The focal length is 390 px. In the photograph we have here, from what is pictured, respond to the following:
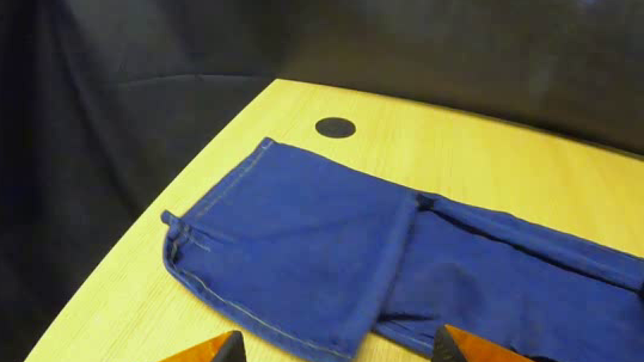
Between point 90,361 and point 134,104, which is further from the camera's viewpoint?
point 134,104

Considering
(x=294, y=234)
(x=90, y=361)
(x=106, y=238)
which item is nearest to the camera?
(x=90, y=361)

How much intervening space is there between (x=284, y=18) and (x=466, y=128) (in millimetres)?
281

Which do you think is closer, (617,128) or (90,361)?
(90,361)

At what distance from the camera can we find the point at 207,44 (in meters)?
0.480

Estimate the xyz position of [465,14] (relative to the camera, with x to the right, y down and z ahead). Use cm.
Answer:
(16.8, -22.6, 39.3)

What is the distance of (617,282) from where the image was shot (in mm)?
252

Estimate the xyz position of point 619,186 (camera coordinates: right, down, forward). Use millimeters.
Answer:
(381, 8, 382)

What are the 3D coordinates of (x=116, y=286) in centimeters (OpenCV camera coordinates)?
(-15.0, 8.6, 24.0)

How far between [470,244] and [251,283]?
179 mm

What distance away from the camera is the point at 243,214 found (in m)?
0.311

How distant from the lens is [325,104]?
475mm

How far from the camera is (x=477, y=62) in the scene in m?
0.433

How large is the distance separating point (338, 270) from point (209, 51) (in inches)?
15.43

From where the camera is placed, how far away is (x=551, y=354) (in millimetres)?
202

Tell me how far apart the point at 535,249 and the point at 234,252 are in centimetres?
24.8

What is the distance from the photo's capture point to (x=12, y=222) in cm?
45.5

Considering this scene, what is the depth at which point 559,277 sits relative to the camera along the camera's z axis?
26.7cm

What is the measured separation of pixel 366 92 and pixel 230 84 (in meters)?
0.195

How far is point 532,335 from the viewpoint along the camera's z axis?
22.0 centimetres

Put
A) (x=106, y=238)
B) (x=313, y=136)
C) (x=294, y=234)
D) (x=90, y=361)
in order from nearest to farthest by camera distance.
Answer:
(x=90, y=361) → (x=294, y=234) → (x=313, y=136) → (x=106, y=238)

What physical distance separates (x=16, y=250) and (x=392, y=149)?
606 mm

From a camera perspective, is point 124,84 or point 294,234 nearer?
point 294,234
